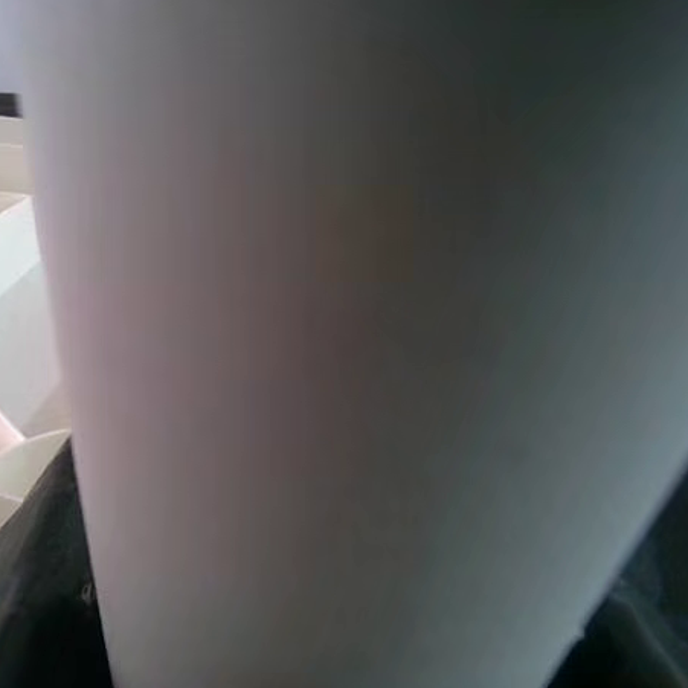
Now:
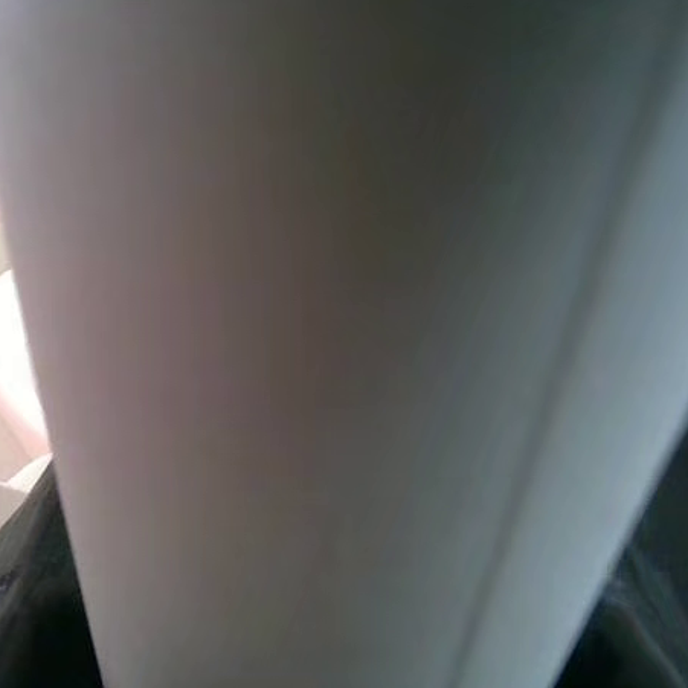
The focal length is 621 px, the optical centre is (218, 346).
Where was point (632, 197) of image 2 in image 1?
out of view
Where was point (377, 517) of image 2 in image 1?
out of view
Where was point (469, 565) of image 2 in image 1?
out of view
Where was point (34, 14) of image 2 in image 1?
out of view
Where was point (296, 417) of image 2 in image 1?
out of view
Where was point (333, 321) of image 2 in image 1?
out of view
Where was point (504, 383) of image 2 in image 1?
out of view
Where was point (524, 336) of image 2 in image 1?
out of view
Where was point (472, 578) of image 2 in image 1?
out of view
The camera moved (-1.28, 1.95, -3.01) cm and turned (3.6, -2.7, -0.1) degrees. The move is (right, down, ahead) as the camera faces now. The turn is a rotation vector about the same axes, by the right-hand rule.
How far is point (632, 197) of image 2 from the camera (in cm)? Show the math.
Same point in image 1: out of view, so can't triangulate
Depth ≈ 4.7 cm
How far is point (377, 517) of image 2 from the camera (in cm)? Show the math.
Same point in image 1: out of view, so can't triangulate
Depth ≈ 5.8 cm
